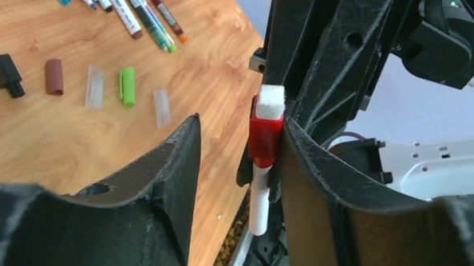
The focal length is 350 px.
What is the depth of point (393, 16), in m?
0.18
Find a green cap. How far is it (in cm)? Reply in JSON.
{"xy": [126, 72], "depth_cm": 34.9}
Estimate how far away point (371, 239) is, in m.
0.05
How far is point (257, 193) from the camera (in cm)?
15.9
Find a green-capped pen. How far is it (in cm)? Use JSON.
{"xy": [149, 24], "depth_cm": 41.2}
